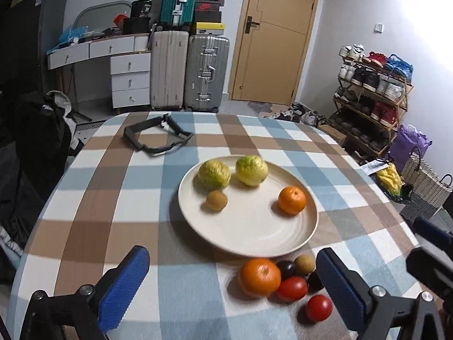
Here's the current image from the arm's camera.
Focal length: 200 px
Q1. How much jaw opening does the small brown fruit require? Measure in centimetres.
A1. 2.8 cm

Q2. Quick check: width of the small orange? Measure in centimetres.
A2. 4.4 cm

Q3. Which is closer to the camera if you compare the plate and the table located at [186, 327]?
A3. The table

Q4. If I'm looking through this camera, how far away is the small orange? Measure in centimetres.
A4. 27.4 cm

